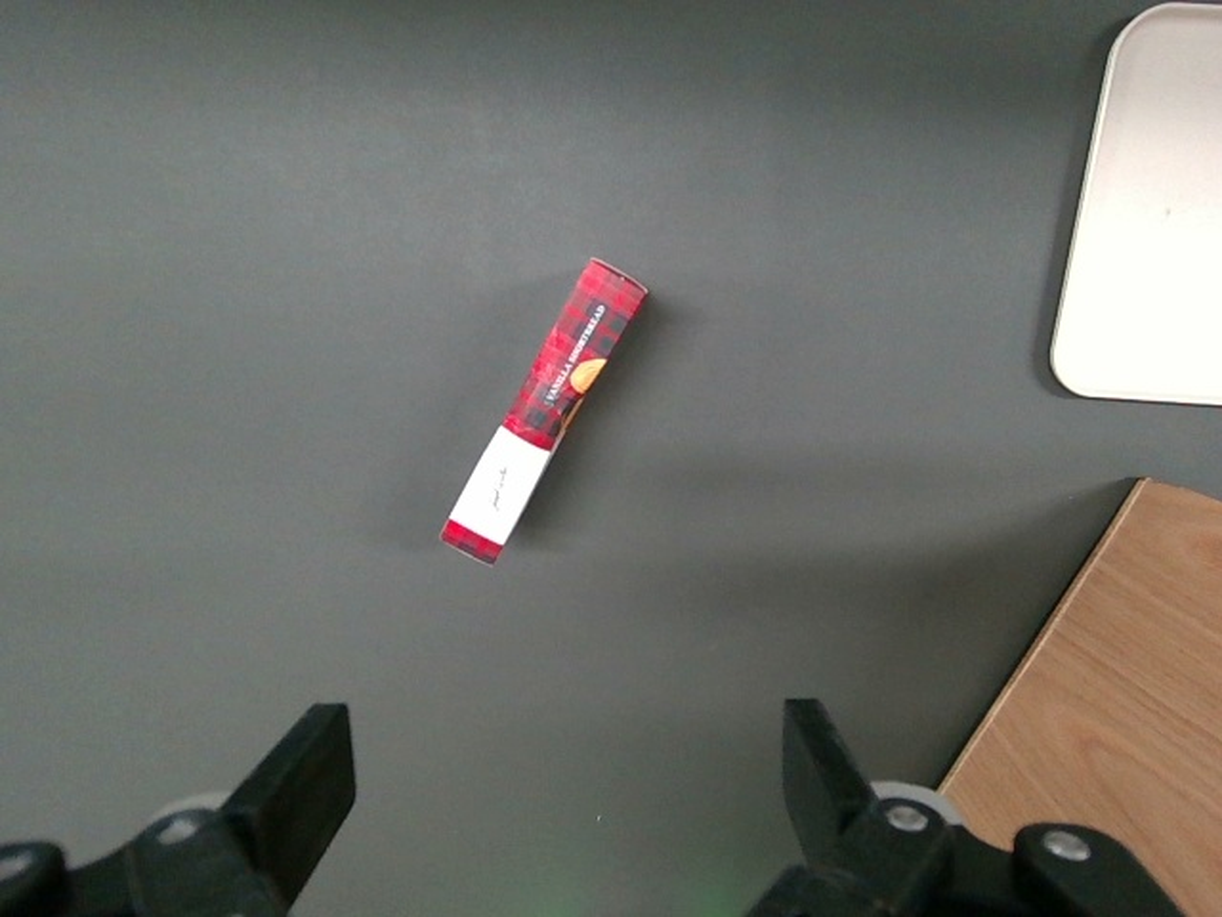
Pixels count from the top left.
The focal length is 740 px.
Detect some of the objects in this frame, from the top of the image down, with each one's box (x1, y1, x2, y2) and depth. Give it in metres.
- white plastic tray: [1052, 4, 1222, 405]; 0.531 m
- red and white box: [441, 260, 647, 564]; 0.449 m
- brown wooden board: [941, 480, 1222, 915]; 0.499 m

